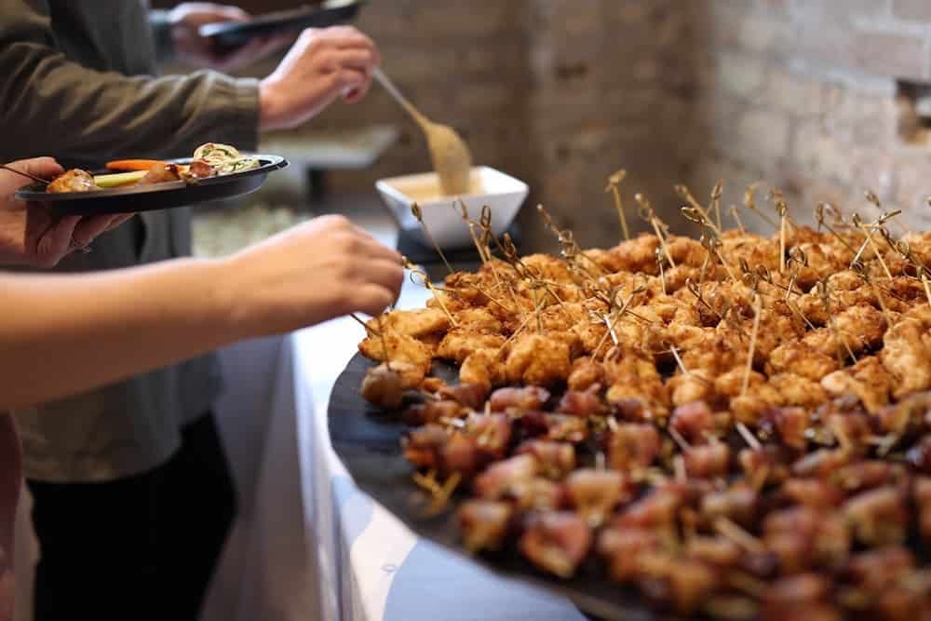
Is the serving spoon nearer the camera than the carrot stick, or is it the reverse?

The carrot stick is nearer.

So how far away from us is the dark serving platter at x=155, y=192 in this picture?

Roughly 1129mm.

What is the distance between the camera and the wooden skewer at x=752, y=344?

That's 1068mm.

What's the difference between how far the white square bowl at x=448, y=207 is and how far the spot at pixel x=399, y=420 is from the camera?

Something like 497mm.

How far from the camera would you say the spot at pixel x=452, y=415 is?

Depth: 1049mm.

